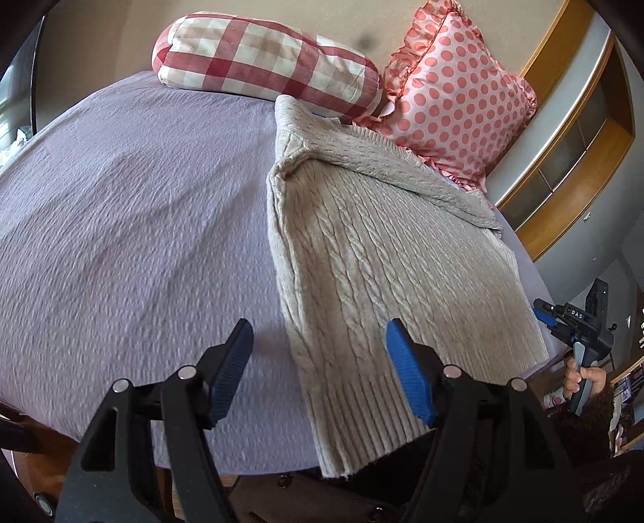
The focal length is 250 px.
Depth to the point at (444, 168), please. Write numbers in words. Fifty-six centimetres.
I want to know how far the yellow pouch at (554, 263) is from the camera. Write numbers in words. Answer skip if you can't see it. skip
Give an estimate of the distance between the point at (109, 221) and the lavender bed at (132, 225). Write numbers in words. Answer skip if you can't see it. Two centimetres.
